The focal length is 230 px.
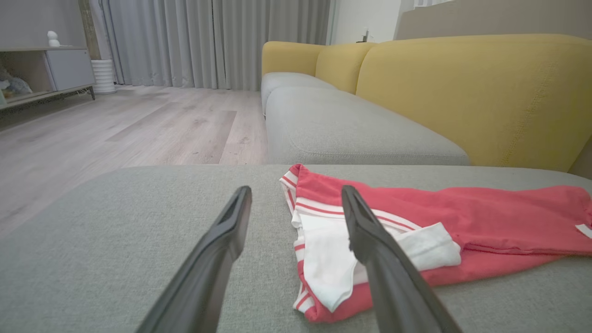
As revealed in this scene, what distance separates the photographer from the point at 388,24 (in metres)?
1.684

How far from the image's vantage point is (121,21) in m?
2.747

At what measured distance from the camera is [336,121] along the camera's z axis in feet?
2.300

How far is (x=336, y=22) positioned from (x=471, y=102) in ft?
8.890

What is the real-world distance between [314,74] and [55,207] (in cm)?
265.4

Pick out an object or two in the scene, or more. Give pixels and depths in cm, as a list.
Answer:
- yellow sofa backrest (463, 93): 72.4 cm

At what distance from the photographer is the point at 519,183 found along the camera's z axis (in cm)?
37.9

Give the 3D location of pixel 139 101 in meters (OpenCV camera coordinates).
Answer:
(-1.592, -0.755, 2.254)

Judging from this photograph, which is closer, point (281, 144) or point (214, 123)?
point (281, 144)

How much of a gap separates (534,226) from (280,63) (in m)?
2.689

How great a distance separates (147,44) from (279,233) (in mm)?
3789

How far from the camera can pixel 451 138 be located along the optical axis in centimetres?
76.7

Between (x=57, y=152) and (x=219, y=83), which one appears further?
(x=219, y=83)

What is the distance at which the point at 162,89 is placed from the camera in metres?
3.017

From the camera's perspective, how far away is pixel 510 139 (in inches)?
23.44

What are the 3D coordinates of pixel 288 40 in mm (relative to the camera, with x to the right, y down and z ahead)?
(-96, -1940, 3184)

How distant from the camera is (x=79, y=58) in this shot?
1.935 meters

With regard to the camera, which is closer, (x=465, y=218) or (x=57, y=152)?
(x=465, y=218)
